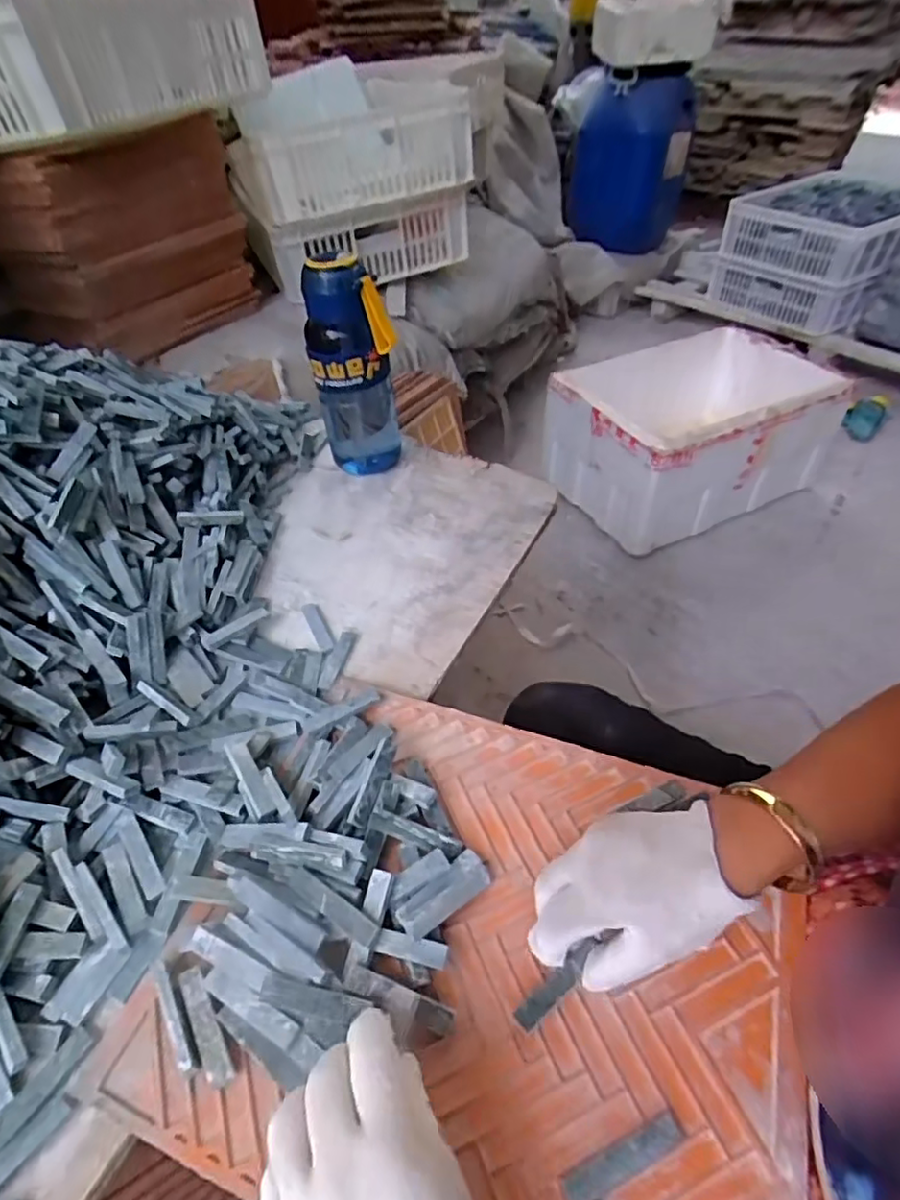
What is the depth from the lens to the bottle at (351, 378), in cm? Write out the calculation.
Edges: (345, 254), (358, 475)
True span parallel to the image plane ≈ 23.2 cm
Span in the image = √((358 − 345)² + (475 − 254)²) = 221 px
Focal length ≈ 610 px
Depth = focal length × true span / span in the image = 610 × 23.2 / 221 = 64.0 cm
